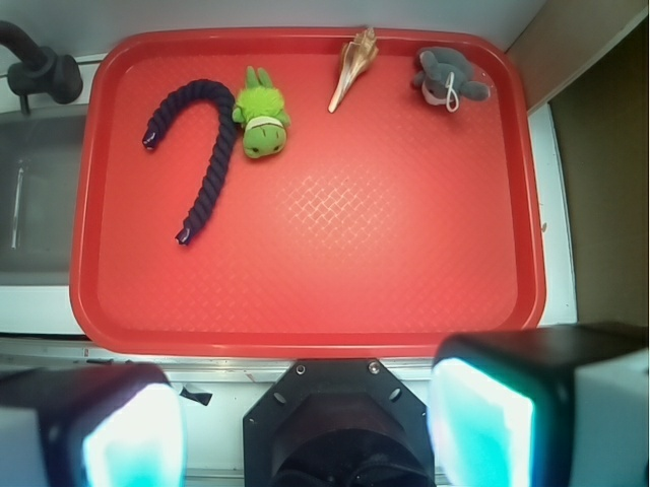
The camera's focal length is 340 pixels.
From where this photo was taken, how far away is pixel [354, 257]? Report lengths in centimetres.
30

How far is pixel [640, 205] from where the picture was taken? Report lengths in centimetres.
24

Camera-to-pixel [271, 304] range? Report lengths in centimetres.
29

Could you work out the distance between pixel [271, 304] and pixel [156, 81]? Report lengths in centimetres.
24

